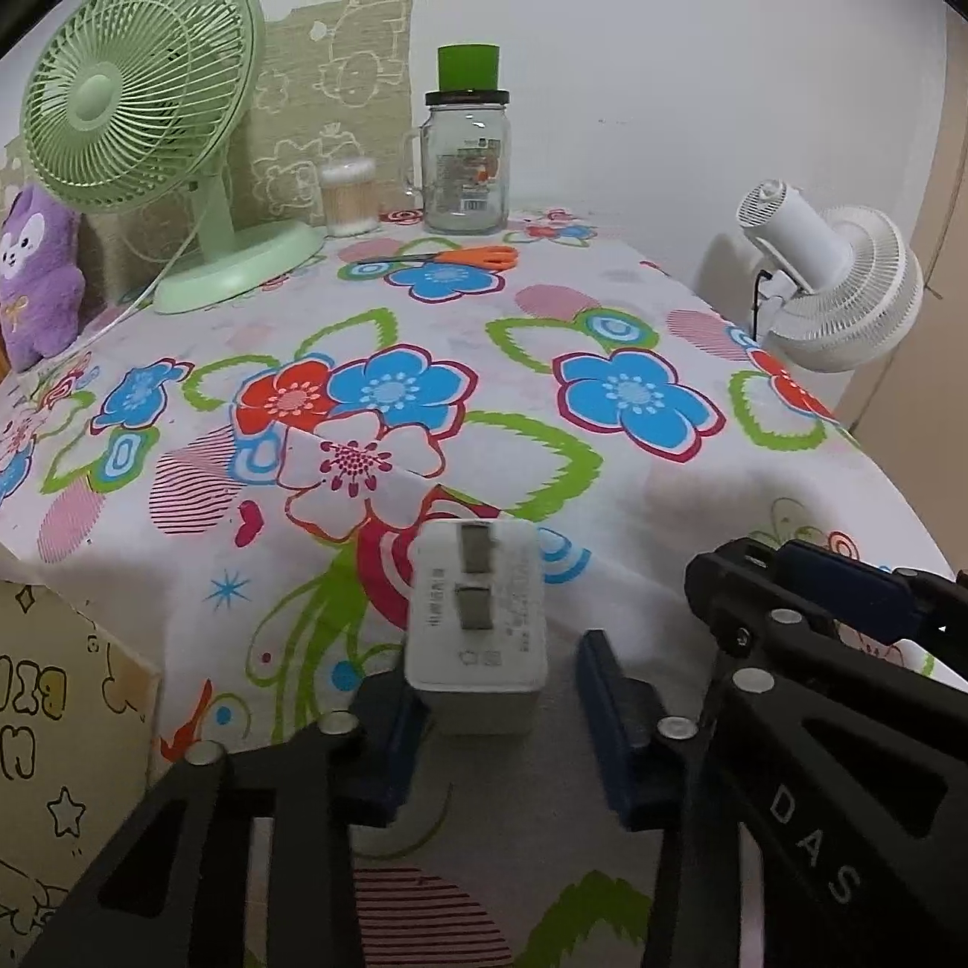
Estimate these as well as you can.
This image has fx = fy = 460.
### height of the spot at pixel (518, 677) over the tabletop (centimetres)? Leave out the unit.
4.2

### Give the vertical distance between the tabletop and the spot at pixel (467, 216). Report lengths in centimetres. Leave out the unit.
1.8

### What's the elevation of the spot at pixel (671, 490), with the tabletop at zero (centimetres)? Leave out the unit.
0.0

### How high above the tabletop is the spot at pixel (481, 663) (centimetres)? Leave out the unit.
4.2

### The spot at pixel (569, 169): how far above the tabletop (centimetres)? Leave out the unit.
4.2

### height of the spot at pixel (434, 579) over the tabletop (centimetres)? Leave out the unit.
4.2

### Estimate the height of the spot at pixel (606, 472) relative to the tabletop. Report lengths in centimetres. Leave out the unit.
0.0

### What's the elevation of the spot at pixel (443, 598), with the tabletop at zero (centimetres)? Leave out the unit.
4.2

